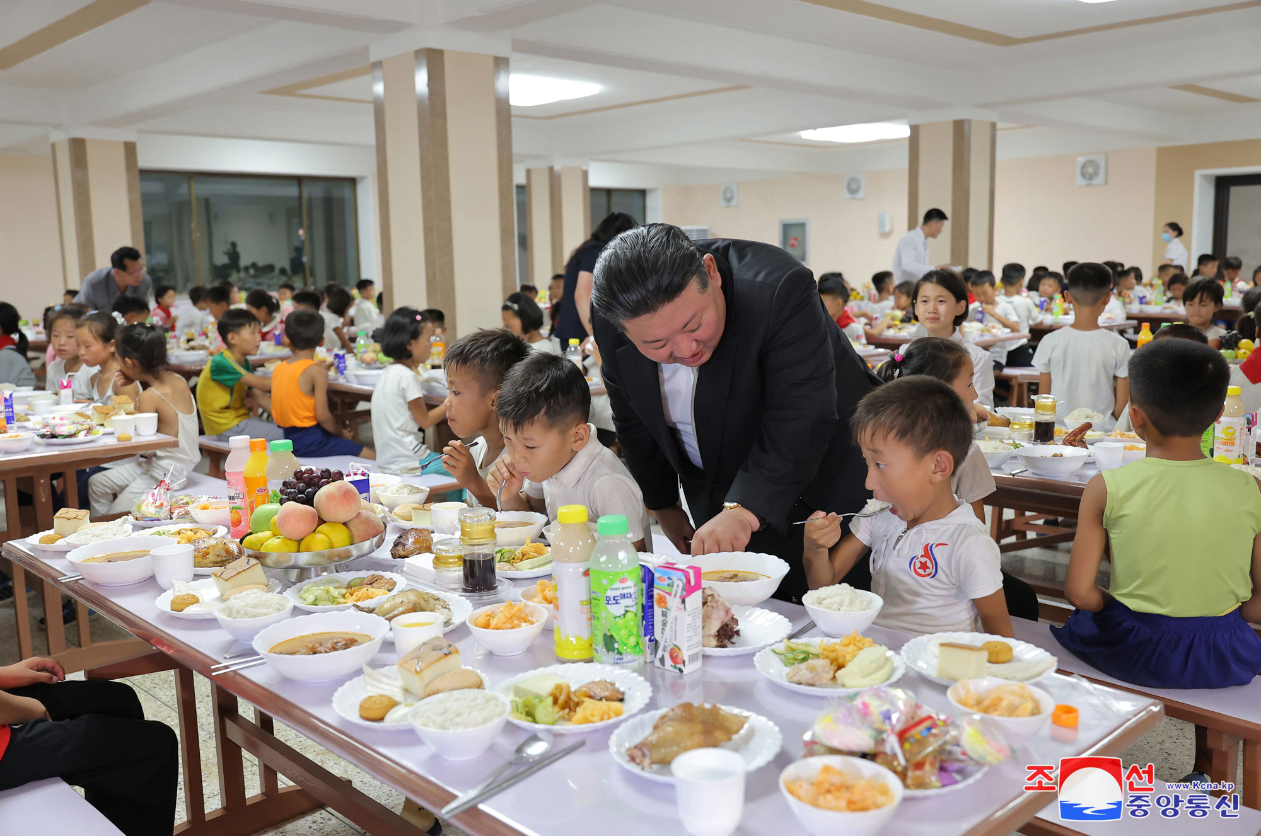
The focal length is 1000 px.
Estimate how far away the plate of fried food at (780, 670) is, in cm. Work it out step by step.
Endpoints: (755, 666), (906, 667)
True size ≈ 20.5 cm
Apparent size = sqrt((906 - 755)^2 + (667 - 666)^2) = 151 px
Distance = focal length * true size / apparent size = 1000 * 20.5 / 151 = 135.8 cm
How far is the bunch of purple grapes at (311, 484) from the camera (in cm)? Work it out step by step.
Endpoints: (279, 501), (344, 474)
True size ≈ 14.0 cm
Apparent size = sqrt((344 - 279)^2 + (501 - 474)^2) = 70 px
Distance = focal length * true size / apparent size = 1000 * 14.0 / 70 = 200.0 cm
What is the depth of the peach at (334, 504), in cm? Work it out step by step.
Endpoints: (313, 501), (360, 501)
True size ≈ 9.0 cm
Apparent size = 360 - 313 = 47 px
Distance = focal length * true size / apparent size = 1000 * 9.0 / 47 = 191.5 cm
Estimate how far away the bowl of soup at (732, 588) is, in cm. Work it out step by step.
Endpoints: (683, 563), (787, 564)
True size ≈ 18.4 cm
Apparent size = sqrt((787 - 683)^2 + (564 - 563)^2) = 104 px
Distance = focal length * true size / apparent size = 1000 * 18.4 / 104 = 176.9 cm
